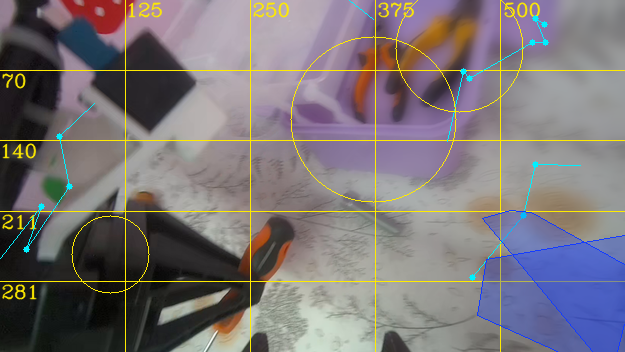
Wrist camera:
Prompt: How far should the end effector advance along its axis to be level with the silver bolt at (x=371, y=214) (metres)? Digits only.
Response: 0.138

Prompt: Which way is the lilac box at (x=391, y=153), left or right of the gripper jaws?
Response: right

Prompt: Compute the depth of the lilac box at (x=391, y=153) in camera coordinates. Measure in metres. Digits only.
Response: 0.201

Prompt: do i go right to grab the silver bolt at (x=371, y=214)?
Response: Yes

